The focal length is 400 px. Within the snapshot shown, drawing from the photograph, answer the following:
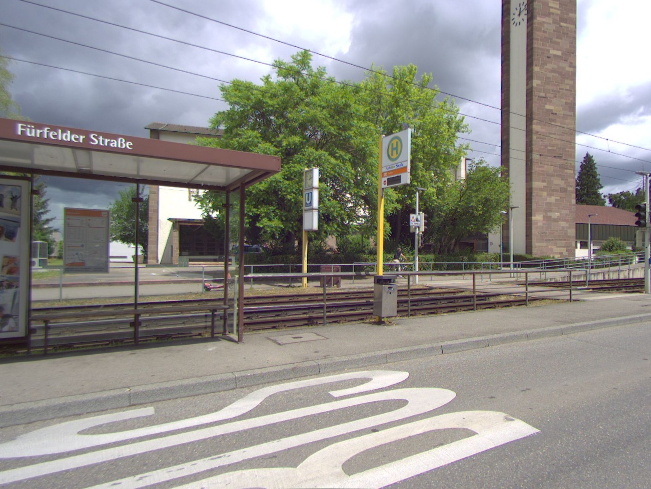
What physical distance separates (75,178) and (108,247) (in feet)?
3.16

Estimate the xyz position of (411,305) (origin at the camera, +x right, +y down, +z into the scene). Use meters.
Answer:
(2.22, 1.51, 10.24)

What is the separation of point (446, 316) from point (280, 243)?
45.3 ft

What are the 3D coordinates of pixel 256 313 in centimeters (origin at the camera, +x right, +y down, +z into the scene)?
(-165, 159, 958)

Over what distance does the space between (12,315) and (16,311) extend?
0.09 metres

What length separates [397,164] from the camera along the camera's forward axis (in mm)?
6969

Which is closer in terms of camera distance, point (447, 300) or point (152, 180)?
point (152, 180)

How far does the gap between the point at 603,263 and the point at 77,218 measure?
1330 inches

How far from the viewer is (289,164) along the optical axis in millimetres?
17030

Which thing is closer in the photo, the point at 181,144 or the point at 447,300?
the point at 181,144

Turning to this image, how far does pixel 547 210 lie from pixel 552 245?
315 centimetres

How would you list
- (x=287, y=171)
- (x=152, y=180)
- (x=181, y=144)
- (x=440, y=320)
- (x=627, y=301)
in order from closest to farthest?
(x=181, y=144) → (x=152, y=180) → (x=440, y=320) → (x=627, y=301) → (x=287, y=171)

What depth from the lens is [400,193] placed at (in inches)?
925

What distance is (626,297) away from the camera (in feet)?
36.6

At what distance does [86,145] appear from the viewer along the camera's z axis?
3959 mm

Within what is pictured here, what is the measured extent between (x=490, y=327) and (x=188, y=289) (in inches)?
394

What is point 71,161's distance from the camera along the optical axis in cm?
526

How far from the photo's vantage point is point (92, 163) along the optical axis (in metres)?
5.13

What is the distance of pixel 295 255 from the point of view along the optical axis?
19896 mm

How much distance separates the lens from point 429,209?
26965 mm

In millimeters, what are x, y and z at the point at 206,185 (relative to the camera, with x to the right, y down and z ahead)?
(-1851, -877, 6274)

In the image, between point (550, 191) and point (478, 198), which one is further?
point (550, 191)

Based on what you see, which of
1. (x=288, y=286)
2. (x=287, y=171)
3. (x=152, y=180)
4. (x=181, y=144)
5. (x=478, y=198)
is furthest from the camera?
(x=478, y=198)
